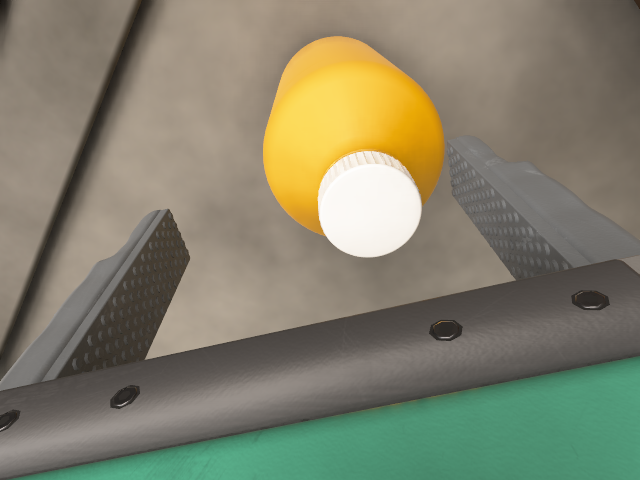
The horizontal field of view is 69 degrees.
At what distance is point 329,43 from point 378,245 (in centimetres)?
17.3

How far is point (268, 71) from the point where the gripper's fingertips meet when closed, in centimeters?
20.6

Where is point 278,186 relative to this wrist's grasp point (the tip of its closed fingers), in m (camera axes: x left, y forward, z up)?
(0.017, 0.037, 0.011)

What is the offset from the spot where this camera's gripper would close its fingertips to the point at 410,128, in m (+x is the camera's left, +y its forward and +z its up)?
(-0.043, 0.017, 0.033)

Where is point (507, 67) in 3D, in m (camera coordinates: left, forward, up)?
(-0.145, 0.357, 0.133)

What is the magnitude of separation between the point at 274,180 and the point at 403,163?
62 mm

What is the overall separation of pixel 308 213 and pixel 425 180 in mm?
57

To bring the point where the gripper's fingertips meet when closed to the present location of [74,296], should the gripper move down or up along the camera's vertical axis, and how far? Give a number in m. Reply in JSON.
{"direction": "down", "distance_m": 0.031}

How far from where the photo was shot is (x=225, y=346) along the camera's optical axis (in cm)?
7.8

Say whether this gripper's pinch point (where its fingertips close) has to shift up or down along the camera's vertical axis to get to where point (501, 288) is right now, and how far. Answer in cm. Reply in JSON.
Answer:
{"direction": "down", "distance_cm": 2.3}

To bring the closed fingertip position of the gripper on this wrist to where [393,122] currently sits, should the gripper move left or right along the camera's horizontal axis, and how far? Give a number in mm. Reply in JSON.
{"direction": "right", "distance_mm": 35}

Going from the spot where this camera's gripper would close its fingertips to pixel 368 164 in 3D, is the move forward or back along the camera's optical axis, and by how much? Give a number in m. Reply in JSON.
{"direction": "back", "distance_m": 0.024}

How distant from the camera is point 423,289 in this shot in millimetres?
451

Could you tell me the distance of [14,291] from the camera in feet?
1.373

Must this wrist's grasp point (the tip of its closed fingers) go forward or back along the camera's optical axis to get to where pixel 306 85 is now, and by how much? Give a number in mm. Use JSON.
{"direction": "forward", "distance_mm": 21}

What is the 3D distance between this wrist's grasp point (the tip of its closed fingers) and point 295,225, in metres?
0.231

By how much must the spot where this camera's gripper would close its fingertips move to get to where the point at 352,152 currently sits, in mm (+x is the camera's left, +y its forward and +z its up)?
(-16, -8, 18)

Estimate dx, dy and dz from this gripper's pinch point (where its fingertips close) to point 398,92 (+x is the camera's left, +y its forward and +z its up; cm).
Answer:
(-3.8, 1.7, 4.9)

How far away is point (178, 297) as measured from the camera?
447mm

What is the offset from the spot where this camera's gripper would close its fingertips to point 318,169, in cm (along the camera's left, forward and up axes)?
(-0.3, 1.3, 1.5)
